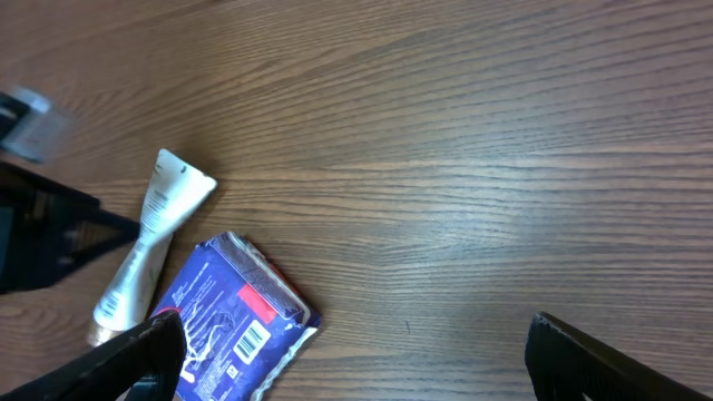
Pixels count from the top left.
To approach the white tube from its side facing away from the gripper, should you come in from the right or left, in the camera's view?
left

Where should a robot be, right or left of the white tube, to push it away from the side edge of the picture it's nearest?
left

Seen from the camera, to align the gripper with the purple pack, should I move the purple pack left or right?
right

